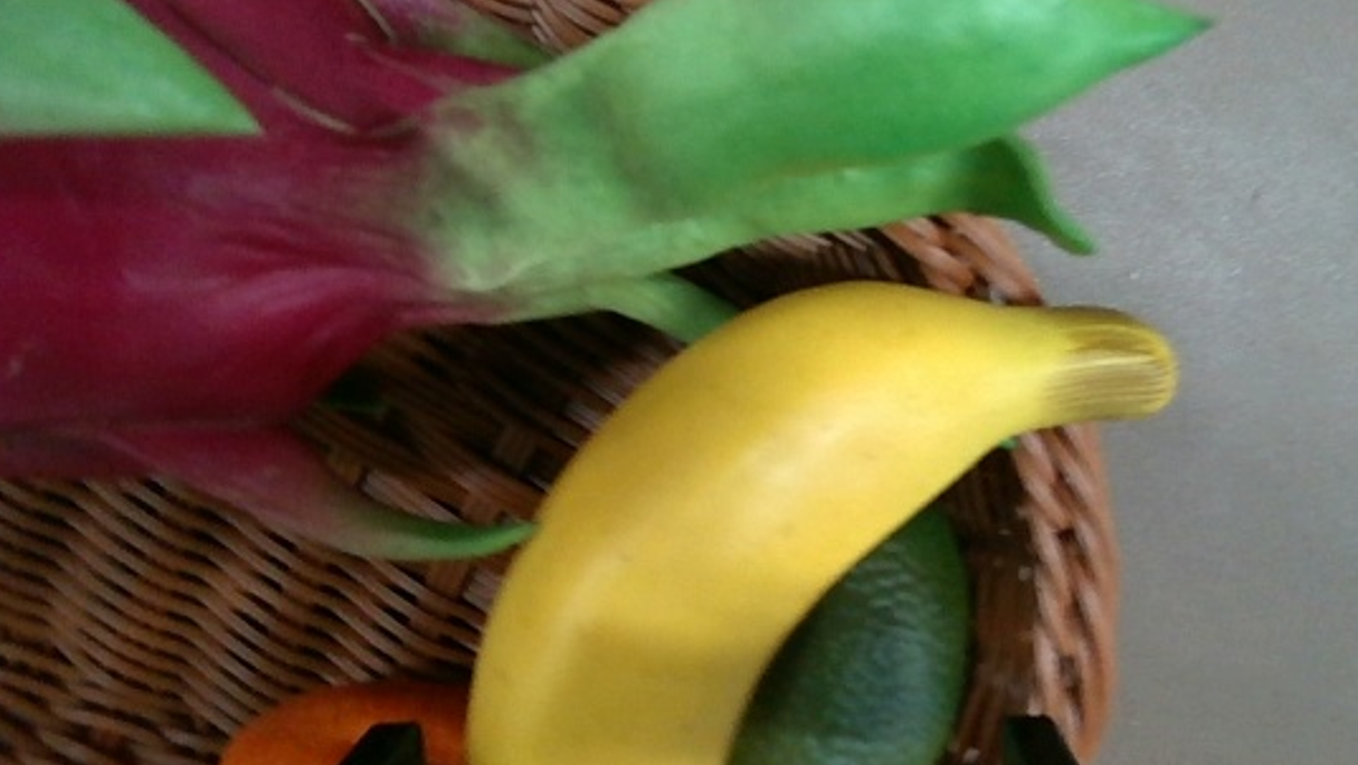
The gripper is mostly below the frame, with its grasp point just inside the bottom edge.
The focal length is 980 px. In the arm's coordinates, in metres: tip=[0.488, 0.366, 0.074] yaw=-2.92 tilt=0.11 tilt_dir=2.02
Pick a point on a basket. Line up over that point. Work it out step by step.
Basket: at (143, 619)
Going straight down, the gripper lands at: (716, 740)
Gap right in the picture ≈ -0.130 m
Gap up in the picture ≈ -0.004 m
Picture right, in the arm's axes = (cos(yaw), sin(yaw)) = (cos(-2.92), sin(-2.92)) = (-0.976, -0.220)
Picture up, in the arm's axes = (-sin(yaw), cos(yaw)) = (0.220, -0.976)
Move = gap right × picture right + gap up × picture up = -0.130 × (-0.976, -0.220) + (-0.004) × (0.220, -0.976) = (0.126, 0.033) m
Target = tip + move = (0.488, 0.366) + (0.126, 0.033) = (0.614, 0.399) m
Length of the move = √(0.126² + 0.033²) = 0.130 m
Already lined up (within 0.02 m)? 0.130 ≥ 0.02, so no
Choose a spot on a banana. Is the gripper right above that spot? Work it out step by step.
Banana: at (817, 419)
Going straight down, the gripper lands at: (716, 740)
Gap right in the picture ≈ 0.016 m
Gap up in the picture ≈ 0.060 m
Picture right, in the arm's axes = (cos(yaw), sin(yaw)) = (cos(-2.92), sin(-2.92)) = (-0.976, -0.220)
Picture up, in the arm's axes = (-sin(yaw), cos(yaw)) = (0.220, -0.976)
Move = gap right × picture right + gap up × picture up = 0.016 × (-0.976, -0.220) + 0.060 × (0.220, -0.976) = (-0.002, -0.062) m
Target = tip + move = (0.488, 0.366) + (-0.002, -0.062) = (0.486, 0.304) m
Length of the move = √((-0.002)² + (-0.062)²) = 0.062 m
Lined up (within 0.02 m)? 0.062 ≥ 0.02, so no
